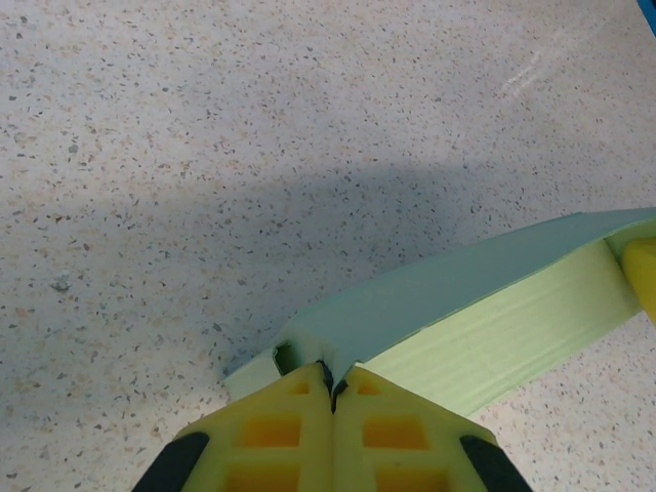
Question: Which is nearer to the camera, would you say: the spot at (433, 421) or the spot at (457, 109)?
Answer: the spot at (433, 421)

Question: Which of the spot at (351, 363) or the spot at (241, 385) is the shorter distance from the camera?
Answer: the spot at (351, 363)

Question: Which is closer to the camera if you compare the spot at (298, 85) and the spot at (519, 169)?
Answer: the spot at (298, 85)

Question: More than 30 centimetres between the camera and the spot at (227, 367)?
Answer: nope

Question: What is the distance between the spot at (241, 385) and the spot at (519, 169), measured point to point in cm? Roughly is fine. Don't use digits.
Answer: twenty-seven centimetres

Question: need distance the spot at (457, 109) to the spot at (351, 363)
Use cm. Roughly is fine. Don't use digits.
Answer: twenty-nine centimetres

